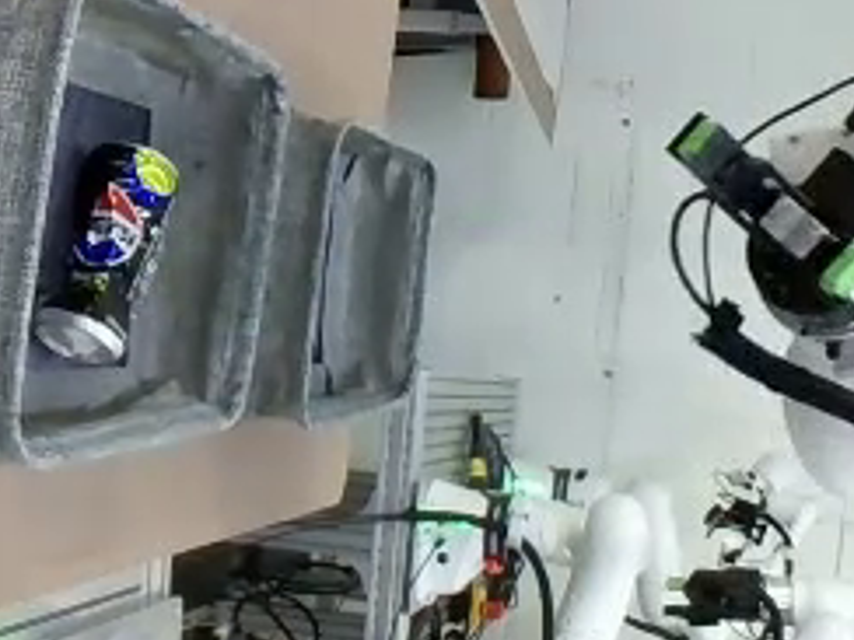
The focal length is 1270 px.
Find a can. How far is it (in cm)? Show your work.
Pixel: (127, 187)
Opposite edges: (73, 362), (142, 145)
Size in pixels = sqrt((142 - 73)**2 + (362 - 145)**2) = 228 px
Actual size ~ 12.2 cm
Depth = focal length * actual size / size in pixels = 1270 * 12.2 / 228 = 68.0 cm
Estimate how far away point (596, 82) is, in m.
3.70
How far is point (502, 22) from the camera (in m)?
2.52
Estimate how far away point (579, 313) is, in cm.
366.3
